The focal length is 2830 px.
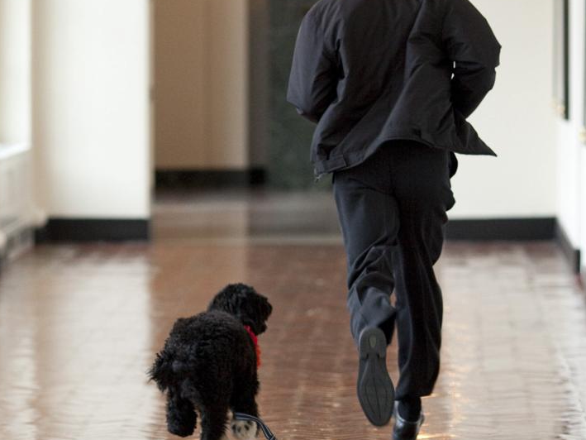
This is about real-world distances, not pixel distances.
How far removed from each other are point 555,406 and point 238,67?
19.4m

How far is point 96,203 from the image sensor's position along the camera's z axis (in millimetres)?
22247

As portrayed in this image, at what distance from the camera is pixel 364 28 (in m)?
9.22

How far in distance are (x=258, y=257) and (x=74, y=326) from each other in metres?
5.34

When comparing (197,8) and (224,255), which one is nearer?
(224,255)

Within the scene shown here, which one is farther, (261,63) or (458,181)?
(261,63)

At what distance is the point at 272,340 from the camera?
48.1ft

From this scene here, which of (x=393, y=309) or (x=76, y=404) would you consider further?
(x=76, y=404)

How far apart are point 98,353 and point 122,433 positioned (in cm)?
316

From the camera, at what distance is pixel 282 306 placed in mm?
16712

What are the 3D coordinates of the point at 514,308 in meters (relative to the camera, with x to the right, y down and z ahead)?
(1.28, 0.51, 16.36)

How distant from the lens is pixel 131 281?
18.5 m

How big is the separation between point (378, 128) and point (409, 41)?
0.98ft

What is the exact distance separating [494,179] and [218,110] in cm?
959

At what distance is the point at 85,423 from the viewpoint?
11122mm

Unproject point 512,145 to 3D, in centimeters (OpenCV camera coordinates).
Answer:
(169, -58, 2183)

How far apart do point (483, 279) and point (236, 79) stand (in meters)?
12.7

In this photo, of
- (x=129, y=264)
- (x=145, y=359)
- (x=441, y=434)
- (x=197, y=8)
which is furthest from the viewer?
(x=197, y=8)

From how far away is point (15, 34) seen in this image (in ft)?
69.8

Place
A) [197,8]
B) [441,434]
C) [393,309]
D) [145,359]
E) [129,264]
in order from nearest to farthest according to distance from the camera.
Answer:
[393,309], [441,434], [145,359], [129,264], [197,8]

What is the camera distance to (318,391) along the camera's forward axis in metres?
12.3

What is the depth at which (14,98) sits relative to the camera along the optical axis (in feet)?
70.2

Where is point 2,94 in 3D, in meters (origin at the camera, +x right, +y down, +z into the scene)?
(-2.20, -0.95, 21.39)
